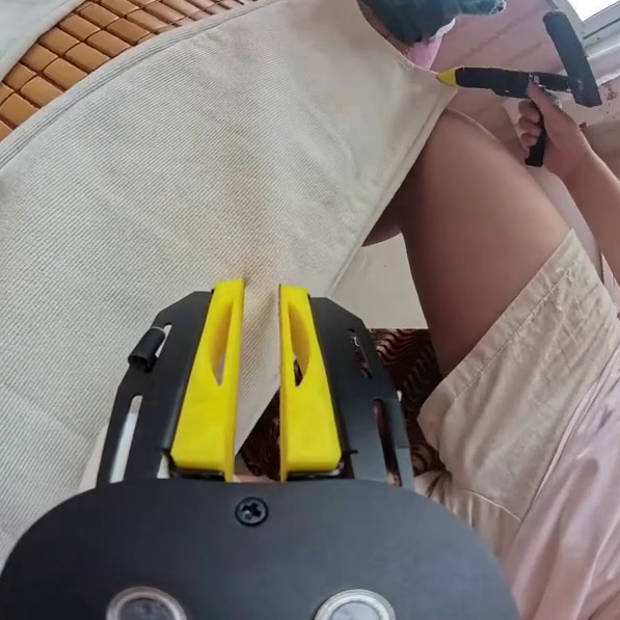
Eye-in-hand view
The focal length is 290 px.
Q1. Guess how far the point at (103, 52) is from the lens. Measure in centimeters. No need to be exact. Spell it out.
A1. fourteen centimetres

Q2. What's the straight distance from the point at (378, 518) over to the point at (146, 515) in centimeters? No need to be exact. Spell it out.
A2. five centimetres

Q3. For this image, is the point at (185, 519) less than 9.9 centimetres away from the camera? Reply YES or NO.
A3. YES

